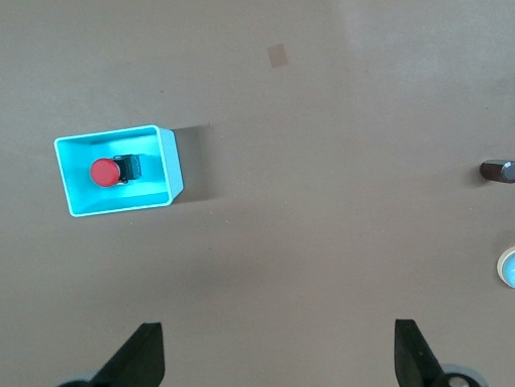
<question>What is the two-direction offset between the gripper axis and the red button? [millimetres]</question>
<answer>256 left, 44 up</answer>
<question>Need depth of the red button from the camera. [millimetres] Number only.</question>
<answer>513</answer>
